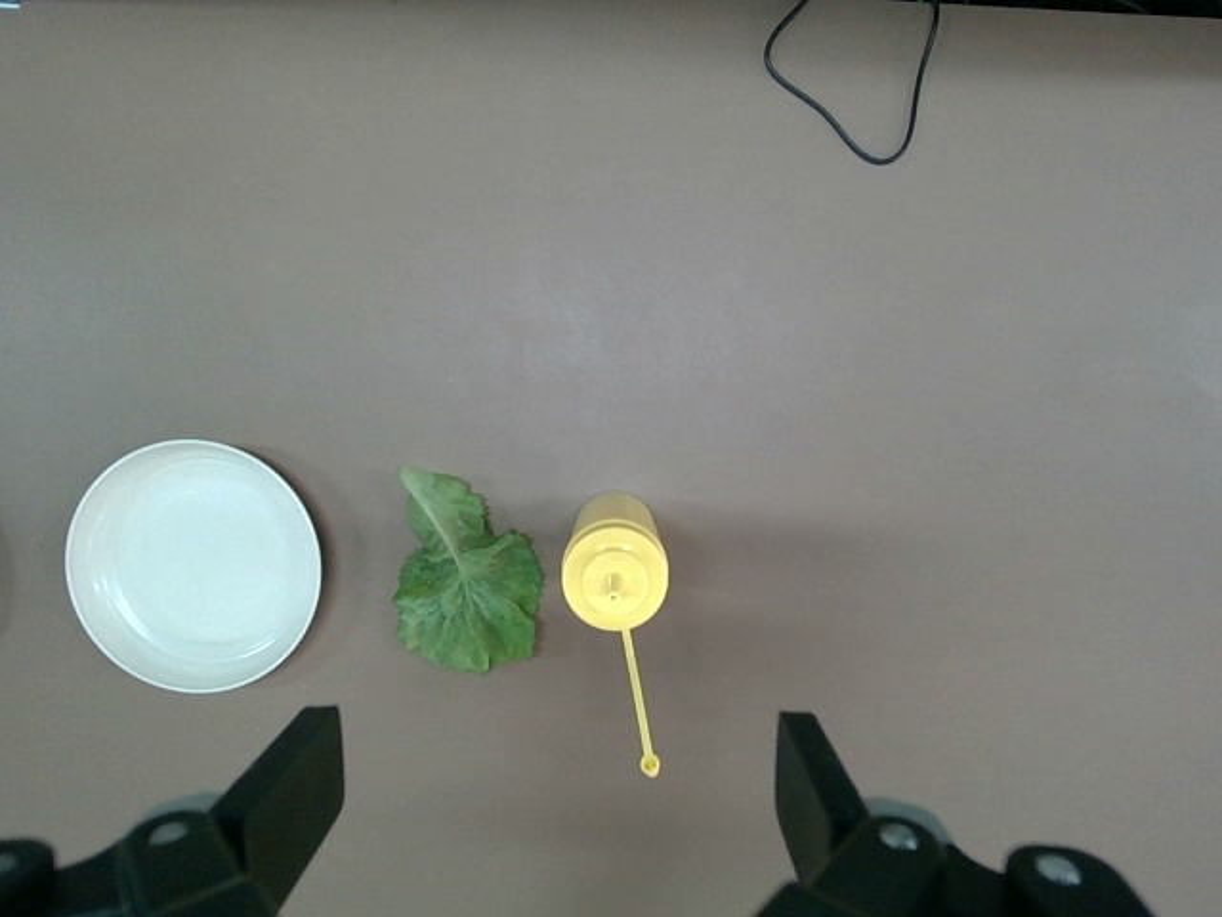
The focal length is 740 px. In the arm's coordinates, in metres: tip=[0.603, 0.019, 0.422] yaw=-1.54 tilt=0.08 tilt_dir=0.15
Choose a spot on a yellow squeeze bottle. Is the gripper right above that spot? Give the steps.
Yellow squeeze bottle: pixel (617, 568)
Going straight down, the gripper lands at: (597, 550)
Error right in the image: about 0.012 m
Error up in the image: about -0.008 m
Image right, in the arm's axes = (cos(yaw), sin(yaw)) = (cos(-1.54), sin(-1.54)) = (0.031, -1.000)
Image up, in the arm's axes = (-sin(yaw), cos(yaw)) = (1.000, 0.031)
Move = error right * image right + error up * image up = 0.012 * (0.031, -1.000) + (-0.008) * (1.000, 0.031) = (-0.008, -0.012) m
Goal = tip + move = (0.603, 0.019) + (-0.008, -0.012) = (0.595, 0.007) m
Length of the move = sqrt((-0.008)^2 + (-0.012)^2) = 0.014 m
Lined up (within 0.02 m)? 0.014 < 0.02, so yes
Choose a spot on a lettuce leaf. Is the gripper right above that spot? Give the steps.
Lettuce leaf: pixel (468, 593)
Going straight down, the gripper lands at: (597, 550)
Error right in the image: about -0.104 m
Error up in the image: about -0.056 m
Image right, in the arm's axes = (cos(yaw), sin(yaw)) = (cos(-1.54), sin(-1.54)) = (0.031, -1.000)
Image up, in the arm's axes = (-sin(yaw), cos(yaw)) = (1.000, 0.031)
Move = error right * image right + error up * image up = -0.104 * (0.031, -1.000) + (-0.056) * (1.000, 0.031) = (-0.059, 0.102) m
Goal = tip + move = (0.603, 0.019) + (-0.059, 0.102) = (0.544, 0.121) m
Length of the move = sqrt((-0.059)^2 + 0.102^2) = 0.118 m
Lined up (within 0.02 m)? 0.118 >= 0.02, so no
